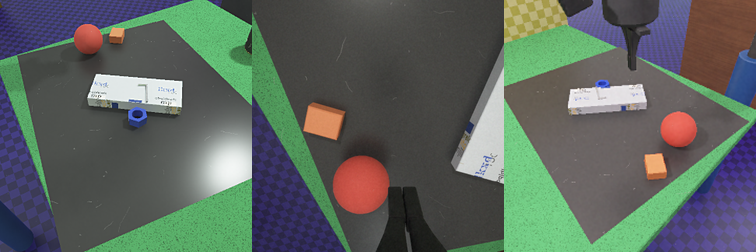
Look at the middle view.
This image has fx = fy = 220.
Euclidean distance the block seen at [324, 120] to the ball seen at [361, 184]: 8.2 cm
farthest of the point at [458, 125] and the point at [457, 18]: the point at [458, 125]
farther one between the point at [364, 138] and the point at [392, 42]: the point at [364, 138]
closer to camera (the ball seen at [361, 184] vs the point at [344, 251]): the ball seen at [361, 184]
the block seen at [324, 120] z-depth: 24.6 cm
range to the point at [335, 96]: 25.7 cm
